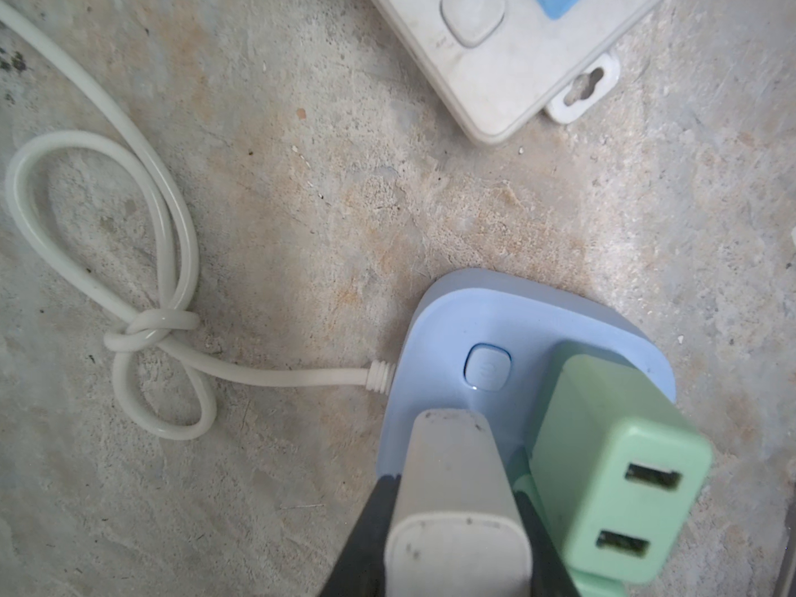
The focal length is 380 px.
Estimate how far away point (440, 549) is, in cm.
6.4
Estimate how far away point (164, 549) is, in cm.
19.5
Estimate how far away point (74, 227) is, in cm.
15.3
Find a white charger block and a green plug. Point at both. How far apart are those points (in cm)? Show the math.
White charger block: pixel (459, 551), depth ≈ 6.4 cm
Green plug: pixel (621, 459), depth ≈ 8.3 cm
Difference in the image plane ≈ 3.7 cm
Depth difference = 8.3 - 6.4 = 1.9 cm
Total distance = √(difference in the image plane² + depth difference²) = √(3.7² + 1.9²) = 4.2 cm
